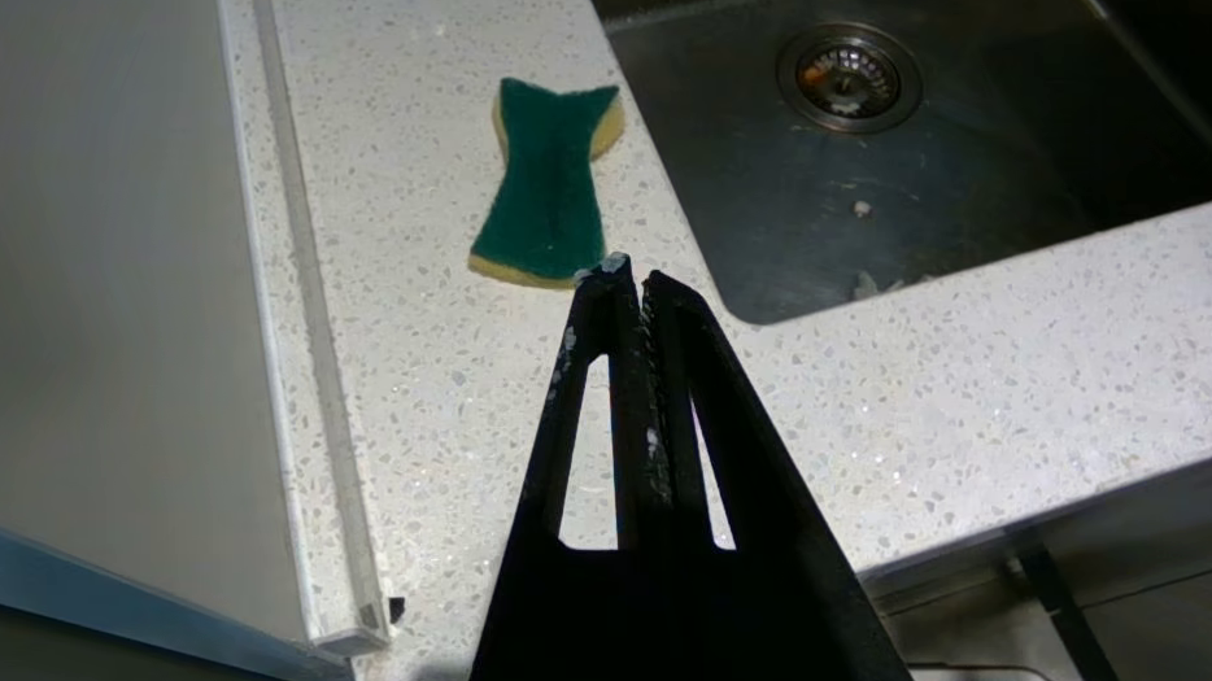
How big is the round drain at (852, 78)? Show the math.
Physical size ≈ 11.1 cm
Edge pixels: (779, 78), (919, 78)
Size in the image = 919 − 779 = 140 px
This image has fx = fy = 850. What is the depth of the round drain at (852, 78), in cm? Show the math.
Distance from the camera = focal length × physical size / size in the image = 850 × 11.1 / 140 = 67.4 cm
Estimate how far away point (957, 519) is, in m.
0.296
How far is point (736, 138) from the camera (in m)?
0.657
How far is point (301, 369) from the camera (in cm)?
31.5
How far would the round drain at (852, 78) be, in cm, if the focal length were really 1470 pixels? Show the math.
Distance from the camera = focal length × physical size / size in the image = 1470 × 11.1 / 140 = 116.5 cm
